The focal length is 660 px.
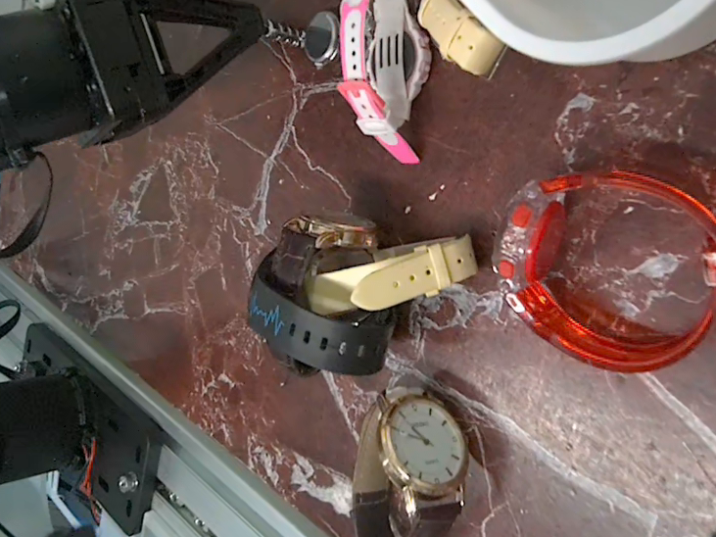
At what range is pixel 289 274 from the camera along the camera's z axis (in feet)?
0.93

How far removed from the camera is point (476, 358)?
0.936 feet

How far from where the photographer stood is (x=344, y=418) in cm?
34.1

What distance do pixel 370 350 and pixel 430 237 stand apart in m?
0.06

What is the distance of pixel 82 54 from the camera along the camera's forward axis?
288mm

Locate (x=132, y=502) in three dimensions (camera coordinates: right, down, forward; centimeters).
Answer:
(-14.5, 13.8, 45.7)

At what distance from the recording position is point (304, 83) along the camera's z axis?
0.35 meters

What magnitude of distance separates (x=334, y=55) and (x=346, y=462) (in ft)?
0.63

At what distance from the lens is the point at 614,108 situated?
0.779 ft

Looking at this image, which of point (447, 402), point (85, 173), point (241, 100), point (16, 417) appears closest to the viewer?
point (447, 402)

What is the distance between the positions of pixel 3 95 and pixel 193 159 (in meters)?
0.15

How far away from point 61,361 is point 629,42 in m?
0.48

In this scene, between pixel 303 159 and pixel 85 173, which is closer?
pixel 303 159

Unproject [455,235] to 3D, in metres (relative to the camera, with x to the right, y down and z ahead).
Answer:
(0.043, -0.015, 0.289)

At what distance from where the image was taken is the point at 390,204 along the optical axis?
314 millimetres

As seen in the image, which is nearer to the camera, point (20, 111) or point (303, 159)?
point (20, 111)

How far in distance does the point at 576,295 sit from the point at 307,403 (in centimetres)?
16.3

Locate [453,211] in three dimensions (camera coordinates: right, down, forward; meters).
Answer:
(0.042, -0.025, 0.289)

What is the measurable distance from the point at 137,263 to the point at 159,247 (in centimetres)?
2.8

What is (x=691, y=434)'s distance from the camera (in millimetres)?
228

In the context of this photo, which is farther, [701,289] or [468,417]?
[468,417]

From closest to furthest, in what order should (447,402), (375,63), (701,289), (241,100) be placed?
(701,289) < (375,63) < (447,402) < (241,100)

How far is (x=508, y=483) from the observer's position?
0.28 meters
